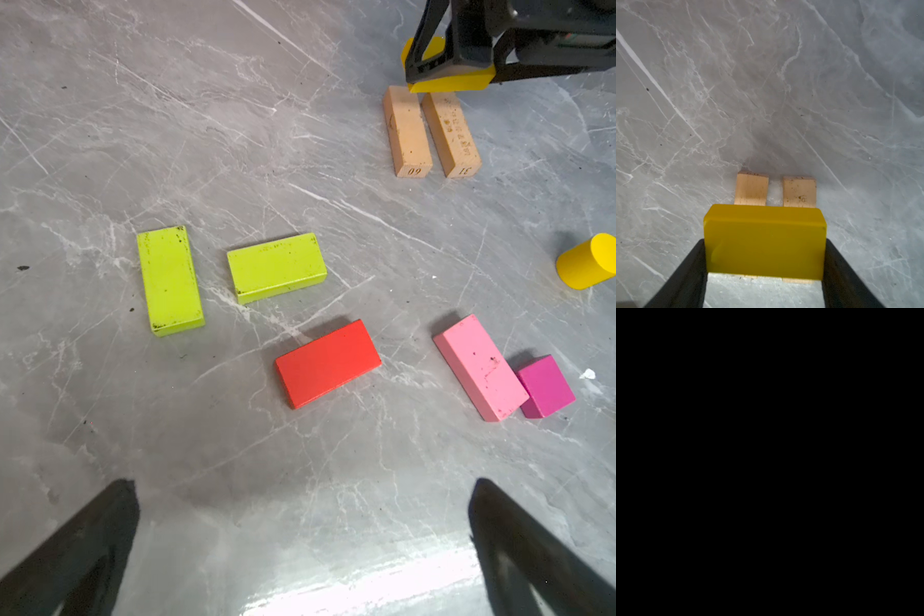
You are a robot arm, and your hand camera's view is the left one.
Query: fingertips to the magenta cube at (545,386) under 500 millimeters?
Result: Yes
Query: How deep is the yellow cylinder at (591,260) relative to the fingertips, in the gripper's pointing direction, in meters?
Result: Roughly 0.168 meters.
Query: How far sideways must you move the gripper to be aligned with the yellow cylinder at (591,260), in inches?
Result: 8.2 inches right to line up with the yellow cylinder at (591,260).
